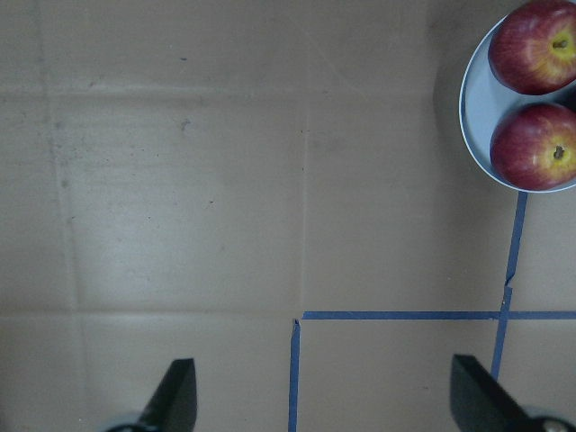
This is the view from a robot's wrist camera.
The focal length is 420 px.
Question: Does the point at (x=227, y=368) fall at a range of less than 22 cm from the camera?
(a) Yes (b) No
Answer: b

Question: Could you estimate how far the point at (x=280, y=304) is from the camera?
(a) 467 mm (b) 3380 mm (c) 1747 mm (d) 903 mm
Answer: a

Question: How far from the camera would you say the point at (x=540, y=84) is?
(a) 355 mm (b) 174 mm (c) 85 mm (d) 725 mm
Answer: a

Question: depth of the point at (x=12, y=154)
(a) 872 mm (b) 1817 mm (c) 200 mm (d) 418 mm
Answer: d

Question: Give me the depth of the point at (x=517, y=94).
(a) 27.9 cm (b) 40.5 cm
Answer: b

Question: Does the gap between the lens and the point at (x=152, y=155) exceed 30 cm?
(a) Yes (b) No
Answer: a

